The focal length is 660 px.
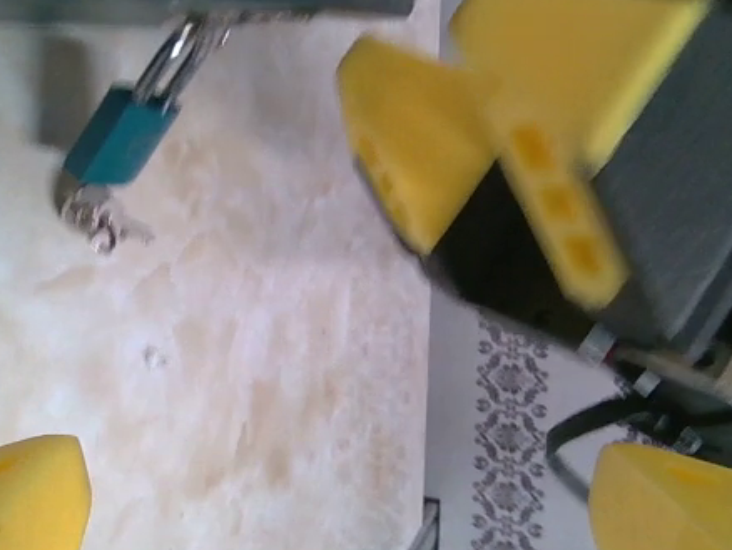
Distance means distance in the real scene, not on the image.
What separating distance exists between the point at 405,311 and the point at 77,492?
447mm

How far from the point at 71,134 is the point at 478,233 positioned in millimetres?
120

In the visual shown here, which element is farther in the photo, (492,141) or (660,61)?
(492,141)

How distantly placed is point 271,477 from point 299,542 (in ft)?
0.20

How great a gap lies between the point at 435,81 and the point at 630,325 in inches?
3.66

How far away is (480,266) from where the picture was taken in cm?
20.4

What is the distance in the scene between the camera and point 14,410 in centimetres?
15.7

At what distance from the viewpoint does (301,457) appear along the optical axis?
0.34m

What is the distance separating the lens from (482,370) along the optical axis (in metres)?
0.70

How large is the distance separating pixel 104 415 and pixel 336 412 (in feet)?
0.68

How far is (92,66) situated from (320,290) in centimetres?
19.5

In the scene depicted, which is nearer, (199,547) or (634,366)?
(634,366)

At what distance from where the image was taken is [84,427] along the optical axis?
7.14 inches

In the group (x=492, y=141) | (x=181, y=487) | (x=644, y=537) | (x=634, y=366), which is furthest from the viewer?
(x=181, y=487)

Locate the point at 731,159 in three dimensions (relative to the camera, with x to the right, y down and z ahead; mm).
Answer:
(64, -20, 116)

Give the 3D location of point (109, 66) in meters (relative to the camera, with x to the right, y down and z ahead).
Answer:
(-0.073, -0.060, 0.181)

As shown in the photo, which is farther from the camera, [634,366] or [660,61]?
[634,366]

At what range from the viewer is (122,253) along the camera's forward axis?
0.631ft

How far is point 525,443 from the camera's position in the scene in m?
0.69

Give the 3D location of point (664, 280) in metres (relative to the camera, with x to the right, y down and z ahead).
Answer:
(0.051, 0.001, 0.116)

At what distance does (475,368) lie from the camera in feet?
2.29

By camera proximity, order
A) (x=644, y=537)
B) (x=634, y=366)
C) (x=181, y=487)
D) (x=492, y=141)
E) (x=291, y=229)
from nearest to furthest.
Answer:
(x=644, y=537), (x=634, y=366), (x=492, y=141), (x=181, y=487), (x=291, y=229)

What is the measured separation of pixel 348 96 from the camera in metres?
0.18
